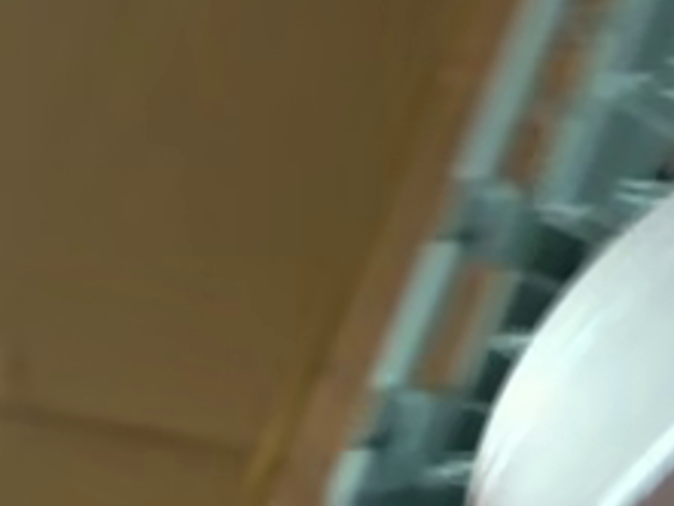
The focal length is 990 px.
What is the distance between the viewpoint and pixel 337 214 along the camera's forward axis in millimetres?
620

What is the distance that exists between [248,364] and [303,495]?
0.087m

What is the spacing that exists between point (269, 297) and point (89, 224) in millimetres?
121

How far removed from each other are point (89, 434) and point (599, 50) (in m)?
0.362

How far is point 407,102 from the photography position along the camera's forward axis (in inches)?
24.33

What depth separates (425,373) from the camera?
0.426 metres

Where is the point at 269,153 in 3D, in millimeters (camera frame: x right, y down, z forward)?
(-37, -58, 586)

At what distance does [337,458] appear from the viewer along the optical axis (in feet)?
2.000

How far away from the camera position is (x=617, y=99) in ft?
1.384

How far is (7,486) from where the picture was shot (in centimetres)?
57.7

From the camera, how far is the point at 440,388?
43.1 centimetres

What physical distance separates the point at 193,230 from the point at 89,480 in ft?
0.523

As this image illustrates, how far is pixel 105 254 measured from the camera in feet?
1.839

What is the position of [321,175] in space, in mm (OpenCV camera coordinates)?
(-8, -47, 607)

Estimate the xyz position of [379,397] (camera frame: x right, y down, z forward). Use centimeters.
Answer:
(1.9, 6.1, 42.5)

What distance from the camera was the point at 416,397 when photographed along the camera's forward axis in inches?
16.77
